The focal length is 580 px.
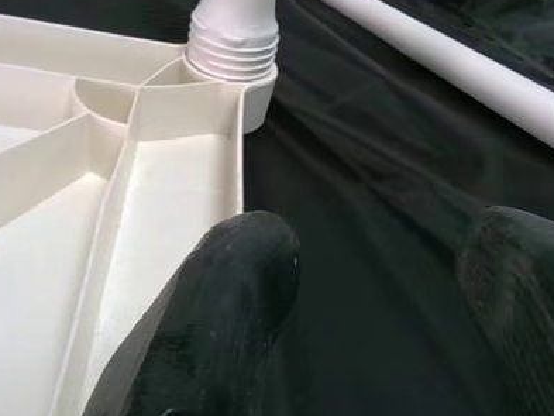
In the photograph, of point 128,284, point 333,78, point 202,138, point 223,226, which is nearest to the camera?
point 223,226

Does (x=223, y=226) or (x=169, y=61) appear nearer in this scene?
(x=223, y=226)

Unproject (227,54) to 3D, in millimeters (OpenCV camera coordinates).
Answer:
(-25, -80, 300)

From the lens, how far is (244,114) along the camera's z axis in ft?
1.044

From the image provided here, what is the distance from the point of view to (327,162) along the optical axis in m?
0.340

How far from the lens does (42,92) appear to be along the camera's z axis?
0.283 metres

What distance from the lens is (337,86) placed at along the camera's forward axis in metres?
0.422

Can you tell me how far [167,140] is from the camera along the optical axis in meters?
0.303

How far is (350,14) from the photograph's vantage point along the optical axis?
1.672 feet

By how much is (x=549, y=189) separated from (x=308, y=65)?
201 mm

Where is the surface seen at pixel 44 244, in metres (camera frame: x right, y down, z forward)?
(-0.093, 0.015, 0.240)

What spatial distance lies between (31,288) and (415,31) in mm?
352

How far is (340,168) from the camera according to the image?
33.7 centimetres

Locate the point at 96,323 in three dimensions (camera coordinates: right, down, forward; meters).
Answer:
(-0.063, 0.041, 0.207)

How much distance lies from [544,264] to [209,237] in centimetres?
4.8

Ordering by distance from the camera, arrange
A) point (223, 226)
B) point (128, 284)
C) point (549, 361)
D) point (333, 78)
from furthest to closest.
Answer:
point (333, 78)
point (128, 284)
point (223, 226)
point (549, 361)

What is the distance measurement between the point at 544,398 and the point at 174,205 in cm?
21.6

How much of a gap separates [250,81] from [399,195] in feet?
0.344

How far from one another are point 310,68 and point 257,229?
36.8 cm

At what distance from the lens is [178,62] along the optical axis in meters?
0.316

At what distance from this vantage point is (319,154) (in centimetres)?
34.6

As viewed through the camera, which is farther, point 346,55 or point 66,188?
point 346,55

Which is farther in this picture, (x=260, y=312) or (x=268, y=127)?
(x=268, y=127)
